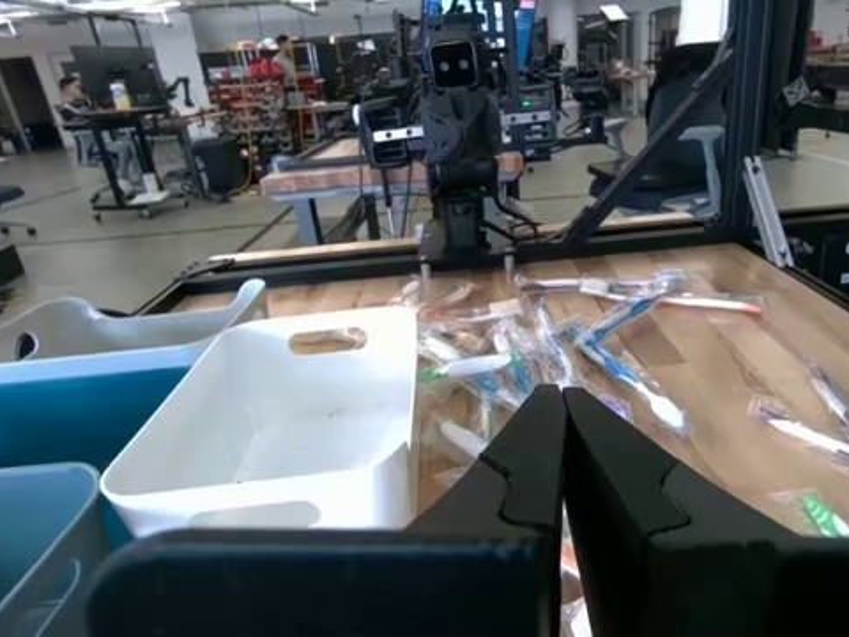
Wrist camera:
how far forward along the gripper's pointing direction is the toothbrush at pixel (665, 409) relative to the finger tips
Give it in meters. 0.257 metres
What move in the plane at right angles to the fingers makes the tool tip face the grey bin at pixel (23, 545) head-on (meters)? 0.253 metres left, 0.146 metres down
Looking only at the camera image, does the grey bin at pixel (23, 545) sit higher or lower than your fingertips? lower
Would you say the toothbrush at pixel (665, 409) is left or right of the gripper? right
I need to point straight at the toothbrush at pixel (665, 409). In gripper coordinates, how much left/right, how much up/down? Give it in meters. 0.098 metres right, 0.137 metres down
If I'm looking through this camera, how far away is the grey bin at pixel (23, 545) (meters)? 0.283 metres
